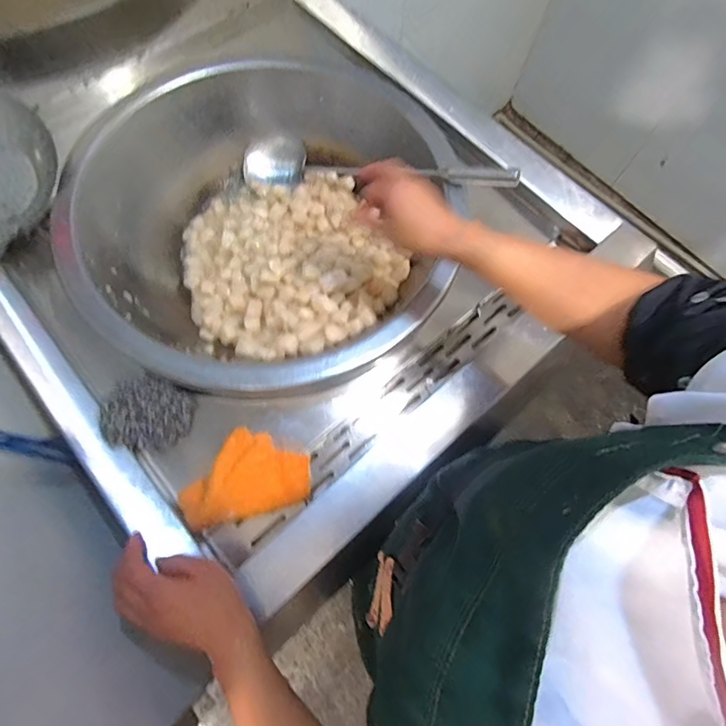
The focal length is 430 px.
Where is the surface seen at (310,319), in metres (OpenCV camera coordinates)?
(-0.078, -0.065, 0.631)

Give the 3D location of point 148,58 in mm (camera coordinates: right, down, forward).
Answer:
(-377, -537, 753)

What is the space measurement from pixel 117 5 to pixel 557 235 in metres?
0.816

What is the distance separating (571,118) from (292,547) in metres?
1.988

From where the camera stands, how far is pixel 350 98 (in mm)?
743

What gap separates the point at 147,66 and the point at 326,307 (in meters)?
0.566

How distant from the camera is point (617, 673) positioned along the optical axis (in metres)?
0.163

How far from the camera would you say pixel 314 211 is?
29.90 inches

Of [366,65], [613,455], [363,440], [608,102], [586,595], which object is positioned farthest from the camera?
[608,102]

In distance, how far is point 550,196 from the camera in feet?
2.703

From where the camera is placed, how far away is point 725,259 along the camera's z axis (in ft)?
5.316

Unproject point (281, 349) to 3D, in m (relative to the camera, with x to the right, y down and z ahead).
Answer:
(-0.115, -0.019, 0.601)

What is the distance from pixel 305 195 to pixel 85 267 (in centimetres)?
36.8

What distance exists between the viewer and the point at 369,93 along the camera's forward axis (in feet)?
2.396

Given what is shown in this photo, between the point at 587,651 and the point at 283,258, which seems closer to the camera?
the point at 587,651

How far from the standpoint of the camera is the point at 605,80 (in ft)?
5.222

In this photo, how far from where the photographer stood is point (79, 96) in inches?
28.79

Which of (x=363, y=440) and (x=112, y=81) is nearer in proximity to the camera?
(x=363, y=440)

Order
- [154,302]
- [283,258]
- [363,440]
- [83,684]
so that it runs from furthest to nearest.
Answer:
[283,258], [154,302], [363,440], [83,684]

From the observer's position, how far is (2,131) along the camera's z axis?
0.659 m

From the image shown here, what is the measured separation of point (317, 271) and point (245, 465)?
0.306 metres

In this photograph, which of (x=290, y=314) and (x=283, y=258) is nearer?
(x=290, y=314)

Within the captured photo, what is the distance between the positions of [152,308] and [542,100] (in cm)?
188.3
